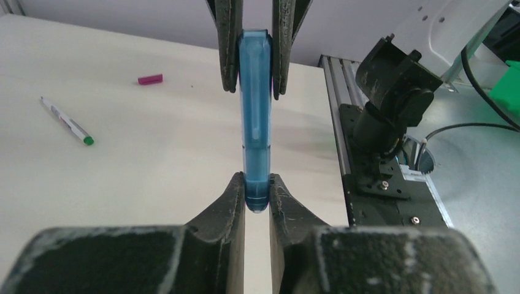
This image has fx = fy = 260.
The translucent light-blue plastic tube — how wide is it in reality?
1.1 cm
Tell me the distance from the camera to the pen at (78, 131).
33.6 cm
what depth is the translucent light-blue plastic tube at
9.6 cm
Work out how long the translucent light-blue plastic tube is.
8.0 cm
